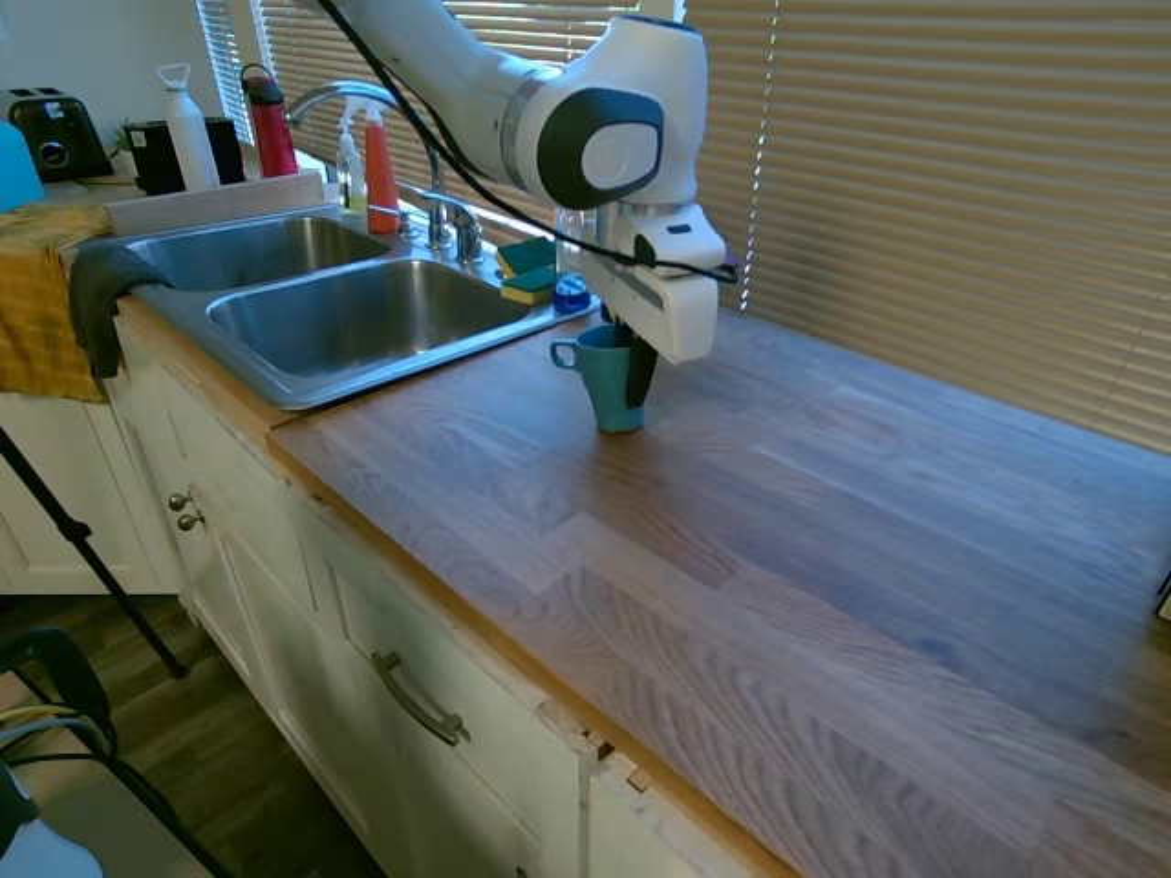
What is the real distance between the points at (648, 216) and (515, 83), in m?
0.144
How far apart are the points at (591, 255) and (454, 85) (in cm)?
21.5
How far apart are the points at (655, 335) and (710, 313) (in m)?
0.057
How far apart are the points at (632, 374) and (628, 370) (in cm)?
0.8
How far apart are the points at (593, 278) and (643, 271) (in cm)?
12.6
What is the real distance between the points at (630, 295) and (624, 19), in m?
0.221
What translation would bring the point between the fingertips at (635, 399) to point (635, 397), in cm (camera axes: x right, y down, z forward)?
-0.1, -0.1, -1.5
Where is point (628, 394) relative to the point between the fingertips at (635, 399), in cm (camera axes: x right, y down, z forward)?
-0.8, -0.5, -1.5
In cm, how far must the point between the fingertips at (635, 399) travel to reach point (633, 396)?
1.8
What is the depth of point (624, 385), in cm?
73.0
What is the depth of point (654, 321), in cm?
62.6
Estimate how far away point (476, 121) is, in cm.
54.6
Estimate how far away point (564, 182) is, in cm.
50.6
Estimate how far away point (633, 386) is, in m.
0.715
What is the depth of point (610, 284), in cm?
68.9
